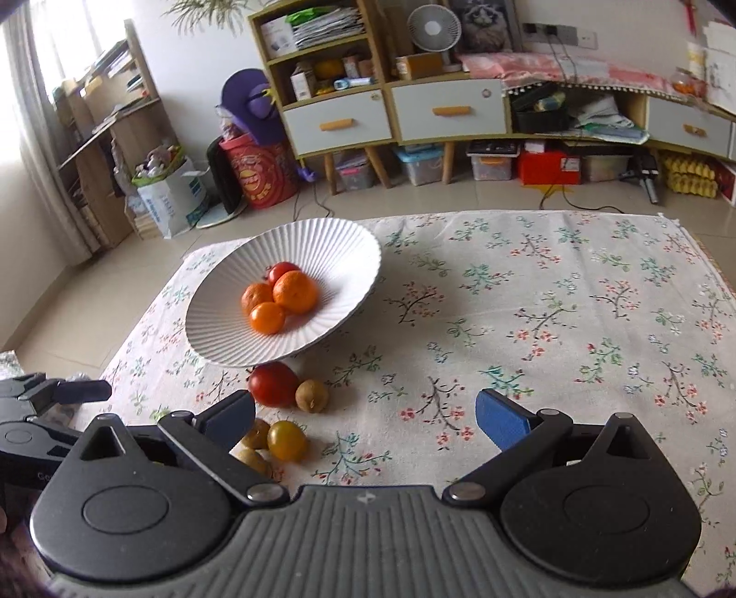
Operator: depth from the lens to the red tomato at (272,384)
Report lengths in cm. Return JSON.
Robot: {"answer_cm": 25}
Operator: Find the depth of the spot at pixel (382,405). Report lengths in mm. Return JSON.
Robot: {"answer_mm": 244}
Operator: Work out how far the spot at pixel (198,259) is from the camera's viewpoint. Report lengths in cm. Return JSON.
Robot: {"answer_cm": 50}
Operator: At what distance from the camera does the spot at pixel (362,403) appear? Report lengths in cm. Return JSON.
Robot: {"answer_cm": 25}
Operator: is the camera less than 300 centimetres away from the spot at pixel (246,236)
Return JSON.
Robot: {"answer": true}
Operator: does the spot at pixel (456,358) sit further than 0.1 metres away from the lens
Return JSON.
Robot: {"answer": true}
